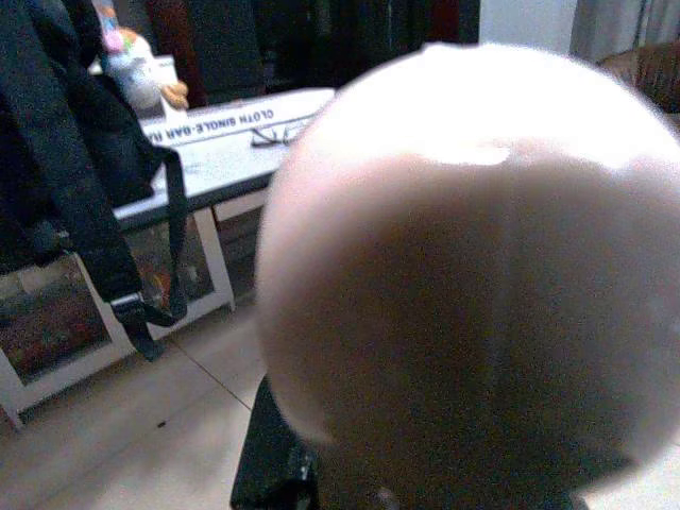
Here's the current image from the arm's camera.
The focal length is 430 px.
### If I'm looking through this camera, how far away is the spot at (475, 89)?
6.5 cm.

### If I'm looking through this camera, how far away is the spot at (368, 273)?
6.2 cm.

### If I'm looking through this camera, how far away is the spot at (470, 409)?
6.2 cm.

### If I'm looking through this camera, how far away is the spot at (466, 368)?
6.1 cm.

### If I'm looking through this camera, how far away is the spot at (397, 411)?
6.6 cm.

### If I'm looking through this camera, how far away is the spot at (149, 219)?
51.2 cm.

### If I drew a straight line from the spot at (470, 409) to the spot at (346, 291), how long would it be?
Best guess: 2.5 cm.

